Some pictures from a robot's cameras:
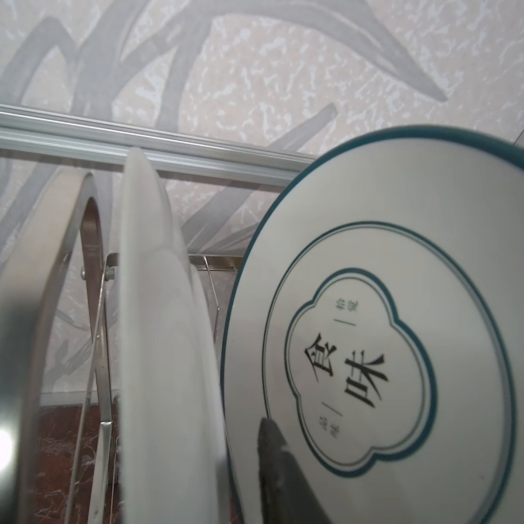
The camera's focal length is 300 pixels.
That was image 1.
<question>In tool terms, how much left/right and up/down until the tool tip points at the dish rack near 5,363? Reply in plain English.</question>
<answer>4.7 centimeters left and 3.8 centimeters up, then it's aligned.</answer>
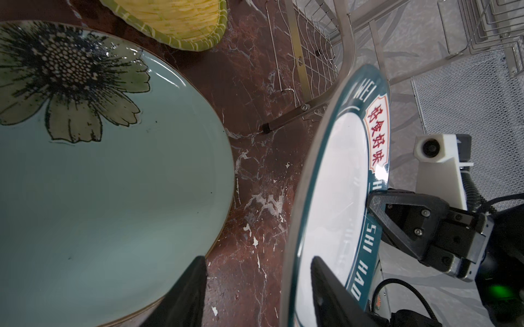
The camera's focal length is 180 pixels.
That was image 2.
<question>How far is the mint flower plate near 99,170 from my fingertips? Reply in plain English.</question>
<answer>About 13.8 centimeters.</answer>
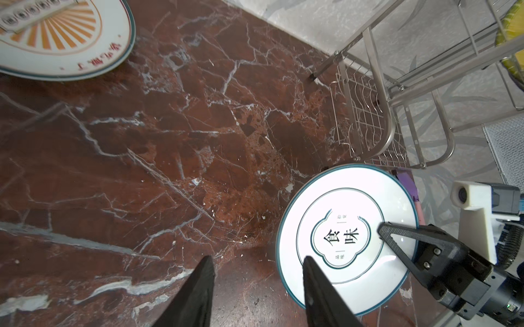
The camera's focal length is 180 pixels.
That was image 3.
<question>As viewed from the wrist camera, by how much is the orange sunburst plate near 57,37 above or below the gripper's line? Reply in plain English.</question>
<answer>Estimate: 11.5 centimeters up.</answer>
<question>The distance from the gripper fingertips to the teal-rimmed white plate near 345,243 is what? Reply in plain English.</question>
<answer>Distance is 21.2 centimeters.</answer>
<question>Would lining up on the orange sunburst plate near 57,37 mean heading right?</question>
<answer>No</answer>
